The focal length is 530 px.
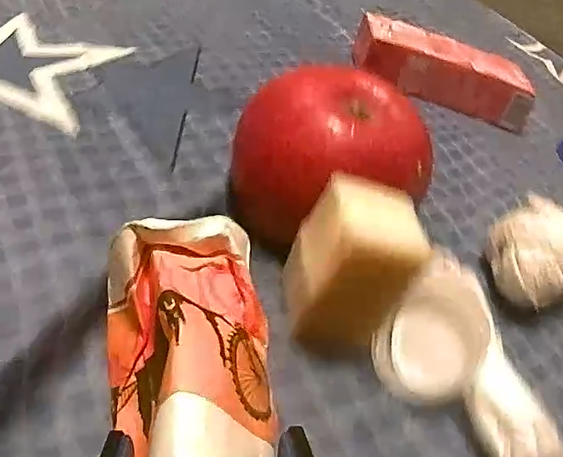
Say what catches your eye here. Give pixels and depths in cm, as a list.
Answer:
- white tissue ball [545, 254]: 19.5 cm
- red apple [332, 143]: 18.0 cm
- tan block [353, 263]: 14.6 cm
- pink box [443, 71]: 33.3 cm
- crushed paper cup [195, 348]: 12.1 cm

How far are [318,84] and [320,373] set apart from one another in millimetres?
105

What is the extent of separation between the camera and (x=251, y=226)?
7.96 inches

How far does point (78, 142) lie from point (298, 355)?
0.14 m

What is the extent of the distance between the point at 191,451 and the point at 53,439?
0.05 m

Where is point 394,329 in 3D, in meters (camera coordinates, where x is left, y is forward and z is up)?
(-0.037, 0.166, -0.032)

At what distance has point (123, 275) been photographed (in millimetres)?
144

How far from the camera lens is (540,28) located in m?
0.66

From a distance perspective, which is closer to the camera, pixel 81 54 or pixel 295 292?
pixel 295 292

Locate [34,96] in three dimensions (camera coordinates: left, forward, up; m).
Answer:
(0.121, 0.238, 0.071)

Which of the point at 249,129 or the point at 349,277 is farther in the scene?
the point at 249,129

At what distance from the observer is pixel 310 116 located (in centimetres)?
18.4

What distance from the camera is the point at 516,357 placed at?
0.607 ft

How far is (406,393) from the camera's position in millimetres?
160

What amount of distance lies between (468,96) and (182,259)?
10.82 inches

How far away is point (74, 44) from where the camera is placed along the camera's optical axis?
28.7 cm

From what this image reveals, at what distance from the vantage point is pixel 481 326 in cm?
16.8

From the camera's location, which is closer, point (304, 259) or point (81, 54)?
point (304, 259)
